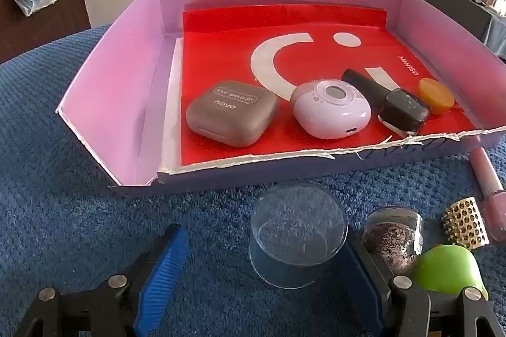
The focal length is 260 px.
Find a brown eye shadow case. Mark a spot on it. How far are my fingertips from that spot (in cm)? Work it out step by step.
Where the fingertips would meet: pixel (257, 229), depth ~ 13.1 cm
Brown eye shadow case: pixel (231, 111), depth ~ 14.8 cm
Ahead = object depth - fingertip depth = 14.8 - 13.1 = 1.7 cm
Right of the fingertips ~ -1.5 cm
Down from the fingertips ~ -6.3 cm
Total distance = sqrt(ahead**2 + right**2 + down**2) = sqrt(1.7**2 + (-1.5)**2 + (-6.3)**2) = 6.7 cm
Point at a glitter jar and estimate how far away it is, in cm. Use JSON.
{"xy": [394, 238], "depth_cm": 9.8}
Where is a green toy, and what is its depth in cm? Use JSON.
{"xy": [449, 268], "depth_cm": 8.4}
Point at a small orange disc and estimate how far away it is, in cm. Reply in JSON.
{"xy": [436, 95], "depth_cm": 18.1}
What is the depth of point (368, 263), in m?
0.084
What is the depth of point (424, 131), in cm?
17.7
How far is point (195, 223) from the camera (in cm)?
12.8
